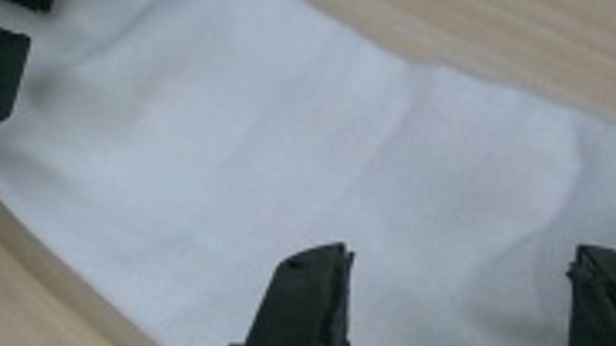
(1) Could you estimate how far the point at (324, 173) is from the camera? Use centimetres.
Solution: around 15.0 cm
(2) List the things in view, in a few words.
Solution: White cloth, wood-look surface, dark gripper fingers, dark object at upper left
(3) How far does pixel (509, 327) lie from the point of view of this shot? Use centimetres.
Solution: around 10.4 cm
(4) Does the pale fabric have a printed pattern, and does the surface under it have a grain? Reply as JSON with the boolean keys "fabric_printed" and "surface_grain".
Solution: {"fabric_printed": false, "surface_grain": true}
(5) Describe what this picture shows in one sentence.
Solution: A slightly wrinkled white cloth lies across a light wood-look surface, with dark gripper fingers at the bottom edge and a dark object cut off at the upper left.
